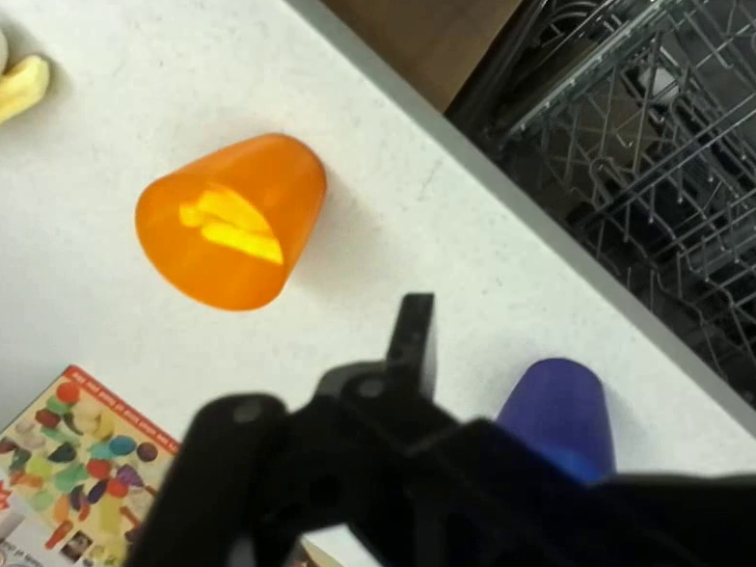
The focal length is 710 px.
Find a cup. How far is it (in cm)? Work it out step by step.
Location: (558, 413)
Opposite edges: (519, 381), (612, 444)
Span in pixels = √((612 − 519)² + (444 − 381)²) = 112 px
True span ≈ 6.4 cm
Distance = focal length × true span ÷ span in pixels = 710 × 6.4 ÷ 112 = 40.6 cm
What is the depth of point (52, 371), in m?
0.547
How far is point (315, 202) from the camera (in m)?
0.379
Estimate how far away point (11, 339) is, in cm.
54.0
